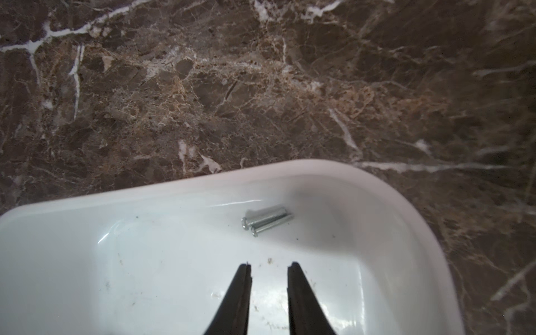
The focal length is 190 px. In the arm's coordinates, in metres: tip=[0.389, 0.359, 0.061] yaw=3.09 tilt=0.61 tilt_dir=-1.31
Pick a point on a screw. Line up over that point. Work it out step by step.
Screw: pixel (255, 229)
Spot straight below the gripper: (279, 248)
Offset right in the picture ≈ -0.019 m
Offset up in the picture ≈ 0.012 m
Picture right, in the arm's axes = (cos(yaw), sin(yaw)) = (cos(3.09), sin(3.09)) = (-0.999, 0.052)
Picture up, in the arm's axes = (-sin(yaw), cos(yaw)) = (-0.052, -0.999)
Move = offset right × picture right + offset up × picture up = -0.019 × (-0.999, 0.052) + 0.012 × (-0.052, -0.999) = (0.018, -0.013) m
Target = tip + move = (0.389, 0.359) + (0.018, -0.013) = (0.407, 0.346) m
Length of the move = √(0.018² + (-0.013)²) = 0.022 m
Lined up before moving (within 0.02 m)? 0.022 ≥ 0.02, so no
